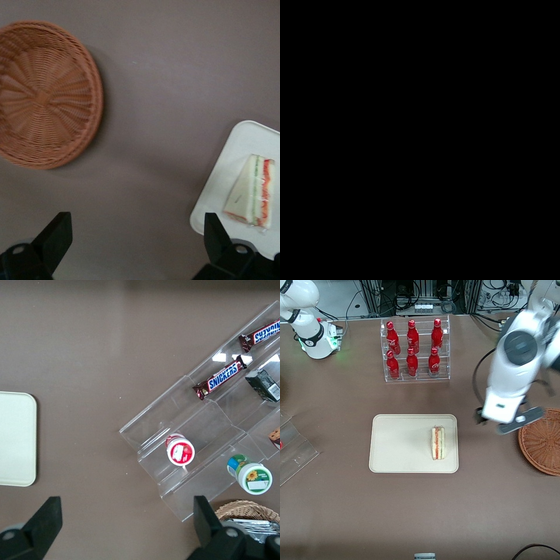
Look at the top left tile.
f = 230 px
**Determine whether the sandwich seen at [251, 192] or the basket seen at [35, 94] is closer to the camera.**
sandwich

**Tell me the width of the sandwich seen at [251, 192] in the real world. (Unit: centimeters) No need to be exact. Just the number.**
8

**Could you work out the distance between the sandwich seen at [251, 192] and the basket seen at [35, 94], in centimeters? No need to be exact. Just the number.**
49

